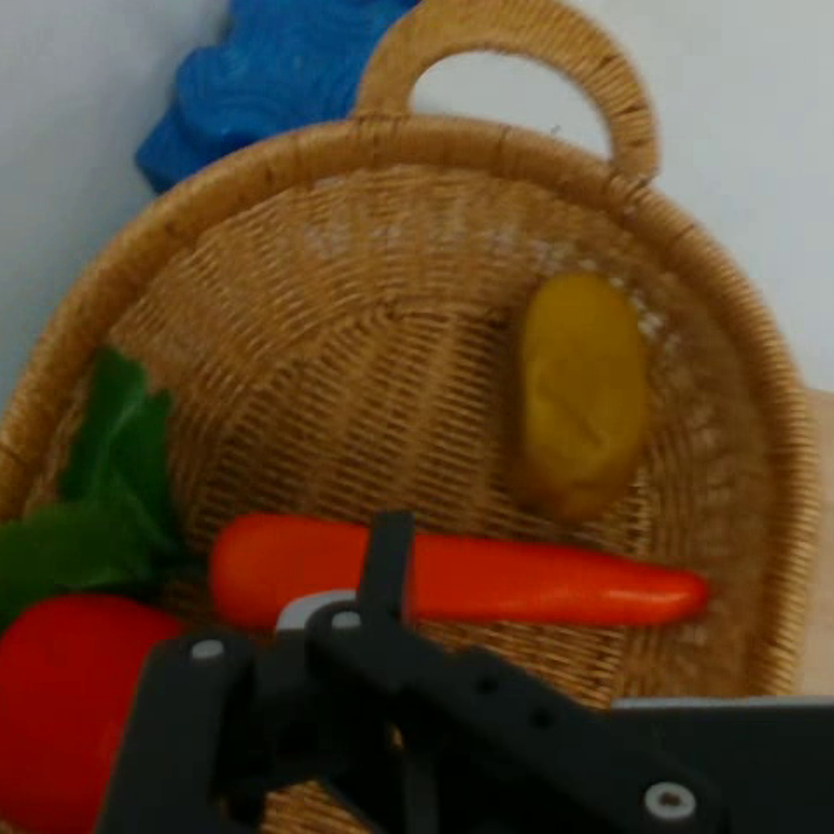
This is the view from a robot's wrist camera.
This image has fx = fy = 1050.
distance from camera to the yellow-brown potato?
=> 0.36 meters
Test: the yellow-brown potato width greater than 0.03 meters? Write 1 for yes and 0 for no.
=> 1
What's the end-to-end length of the yellow-brown potato?
=> 0.09 meters
